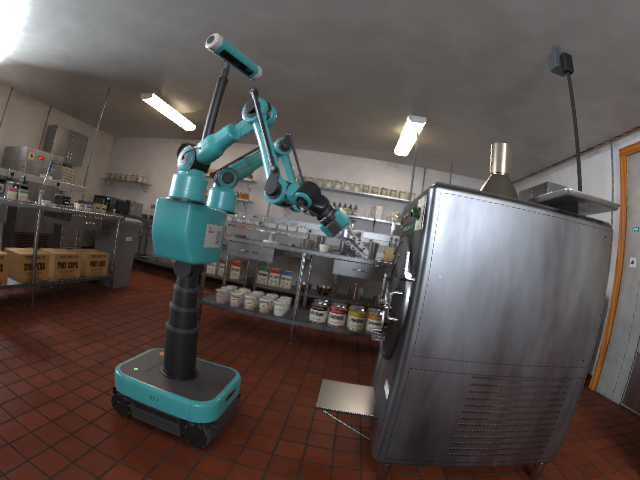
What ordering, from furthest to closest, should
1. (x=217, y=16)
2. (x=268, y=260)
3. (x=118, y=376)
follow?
(x=268, y=260) → (x=217, y=16) → (x=118, y=376)

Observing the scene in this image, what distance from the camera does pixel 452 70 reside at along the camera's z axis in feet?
7.309

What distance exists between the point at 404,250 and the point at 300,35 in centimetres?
185.4

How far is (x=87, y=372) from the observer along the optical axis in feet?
4.854

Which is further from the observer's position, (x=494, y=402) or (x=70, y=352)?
(x=70, y=352)

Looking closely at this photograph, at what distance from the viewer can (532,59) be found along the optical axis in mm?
1742

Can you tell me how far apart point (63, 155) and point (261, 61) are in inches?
162.38

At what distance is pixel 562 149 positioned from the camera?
2986 millimetres

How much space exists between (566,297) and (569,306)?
0.043 m

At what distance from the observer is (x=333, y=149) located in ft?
16.821

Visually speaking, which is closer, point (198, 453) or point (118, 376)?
point (198, 453)

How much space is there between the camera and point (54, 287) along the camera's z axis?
2.799m

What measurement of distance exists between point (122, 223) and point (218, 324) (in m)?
1.695

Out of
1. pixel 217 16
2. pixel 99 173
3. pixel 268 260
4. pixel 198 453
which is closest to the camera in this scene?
pixel 198 453

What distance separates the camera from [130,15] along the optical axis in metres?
1.865

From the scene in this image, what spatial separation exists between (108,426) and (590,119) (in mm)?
4089

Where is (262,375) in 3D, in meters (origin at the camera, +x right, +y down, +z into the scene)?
(-0.399, 0.940, 2.130)

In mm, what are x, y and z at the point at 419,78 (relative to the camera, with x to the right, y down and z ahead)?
(847, -1374, 2485)

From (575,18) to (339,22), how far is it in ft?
5.093

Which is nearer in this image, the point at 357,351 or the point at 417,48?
the point at 417,48

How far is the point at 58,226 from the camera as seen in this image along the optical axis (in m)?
4.010

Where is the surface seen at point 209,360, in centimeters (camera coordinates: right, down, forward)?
(-80.2, 87.4, 218.9)

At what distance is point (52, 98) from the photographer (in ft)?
11.676
